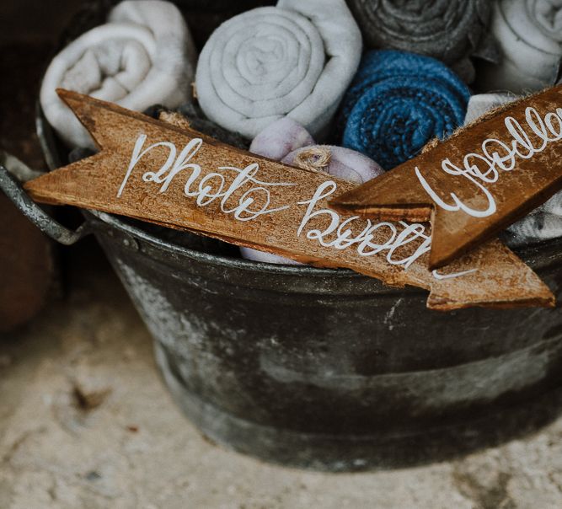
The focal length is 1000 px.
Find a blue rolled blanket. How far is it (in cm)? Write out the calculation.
Location: (400, 105)
Edges: (336, 134), (461, 80)
Size in the image = sqrt((461 - 336)**2 + (134 - 80)**2) = 136 px
True size ~ 11.7 cm
Distance from the camera = focal length * true size / size in the image = 1000 * 11.7 / 136 = 86.0 cm
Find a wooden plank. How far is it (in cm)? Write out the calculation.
Location: (265, 209)
Edges: (29, 184), (552, 302)
Size in the image = sqrt((552 - 29)**2 + (302 - 184)**2) = 536 px
True size ~ 41.3 cm
Distance from the camera = focal length * true size / size in the image = 1000 * 41.3 / 536 = 77.1 cm
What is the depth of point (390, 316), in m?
0.81
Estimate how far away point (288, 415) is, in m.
0.95
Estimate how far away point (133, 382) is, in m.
1.11
